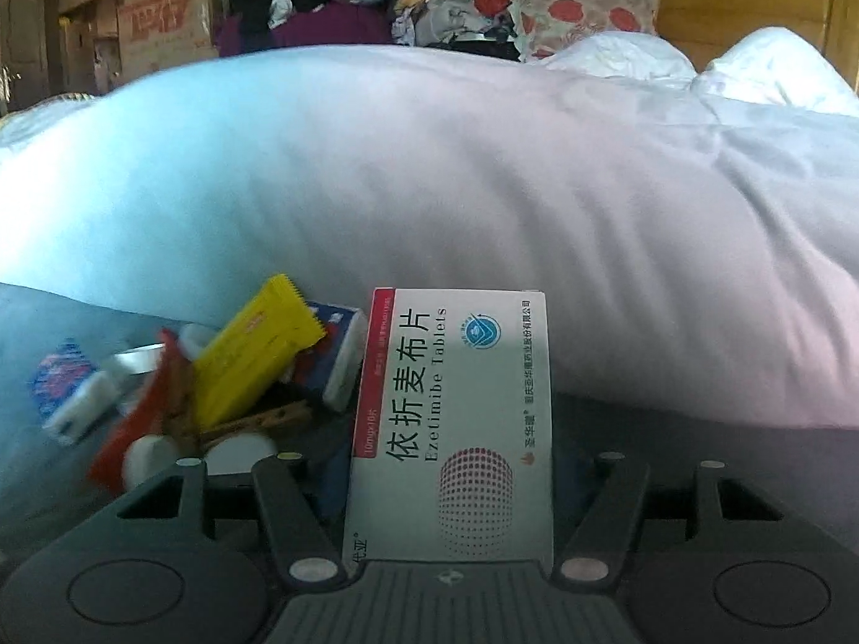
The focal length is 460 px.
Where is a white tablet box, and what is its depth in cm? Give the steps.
Location: (453, 433)
Opposite edges: (355, 421), (551, 432)
Size in pixels = sqrt((551 - 355)**2 + (432 - 421)**2) = 196 px
True size ~ 4.7 cm
Depth = focal length * true size / size in pixels = 460 * 4.7 / 196 = 11.0 cm
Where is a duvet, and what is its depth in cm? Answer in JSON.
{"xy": [509, 191], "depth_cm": 20.7}
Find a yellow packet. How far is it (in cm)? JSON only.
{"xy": [255, 352], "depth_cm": 21.7}
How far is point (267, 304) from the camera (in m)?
0.227
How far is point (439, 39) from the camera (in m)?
1.351
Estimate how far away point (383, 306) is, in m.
0.123
